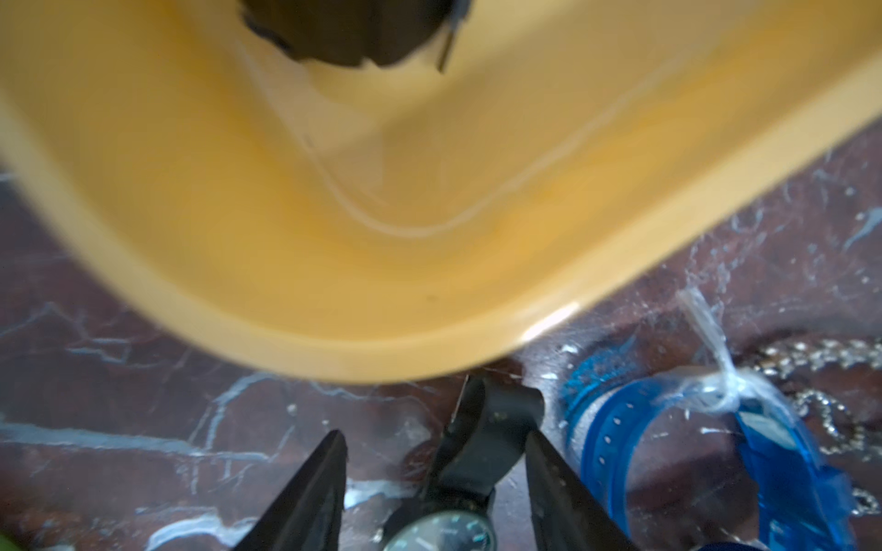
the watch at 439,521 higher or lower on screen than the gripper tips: lower
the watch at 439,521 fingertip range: 2.1 cm
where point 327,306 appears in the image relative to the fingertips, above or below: above
